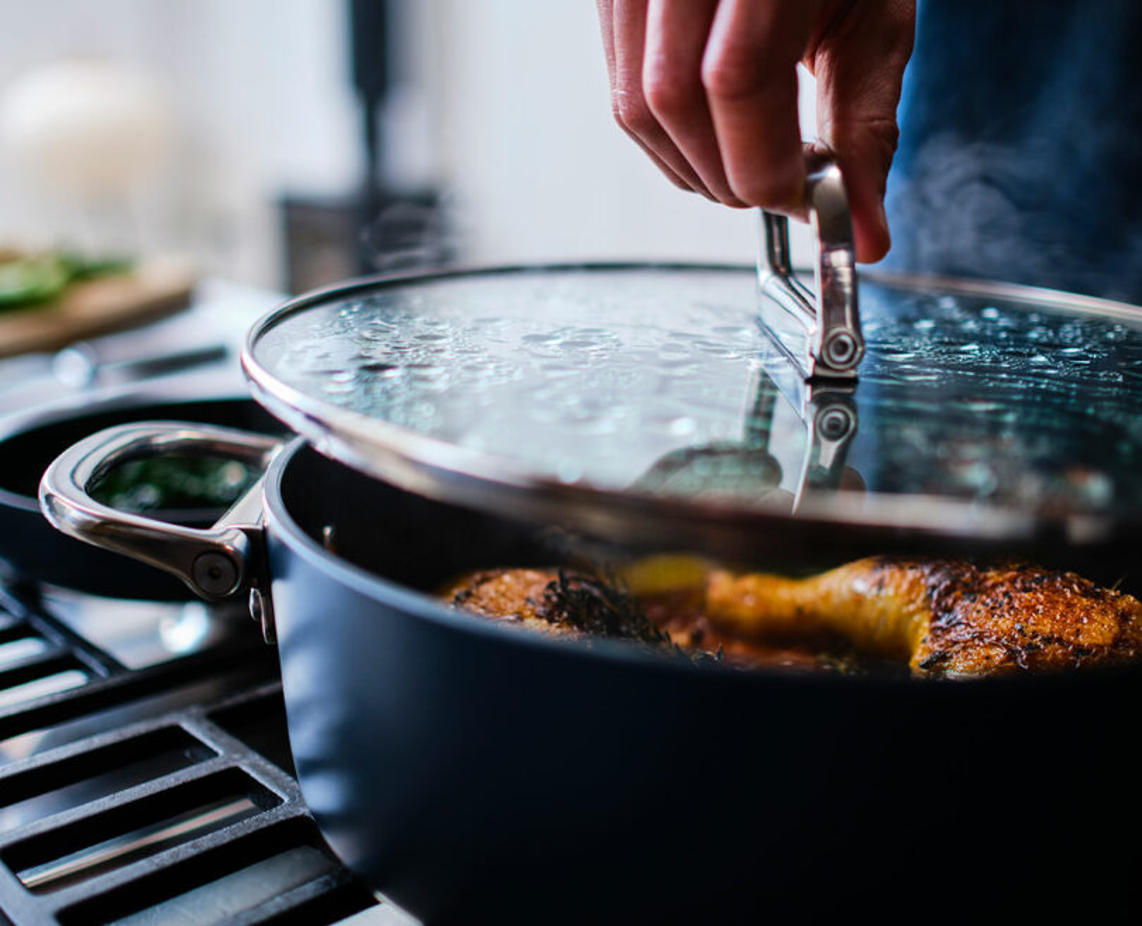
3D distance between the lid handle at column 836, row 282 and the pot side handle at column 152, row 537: 0.171 m.
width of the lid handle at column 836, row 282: 0.022 m.
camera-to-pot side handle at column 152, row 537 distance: 0.358 m.
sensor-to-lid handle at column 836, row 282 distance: 0.351 m.
